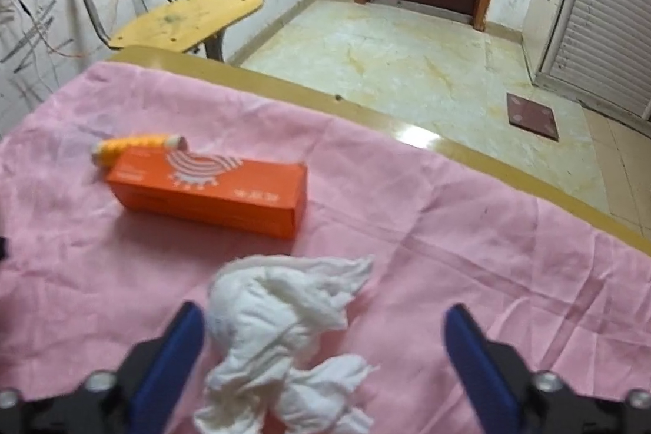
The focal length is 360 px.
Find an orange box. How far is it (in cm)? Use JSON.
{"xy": [212, 195], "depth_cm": 14.0}
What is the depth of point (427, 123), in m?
1.396
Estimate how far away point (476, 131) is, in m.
1.379
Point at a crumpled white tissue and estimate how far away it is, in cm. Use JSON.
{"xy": [282, 342], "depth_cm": 10.7}
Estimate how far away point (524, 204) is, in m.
0.159
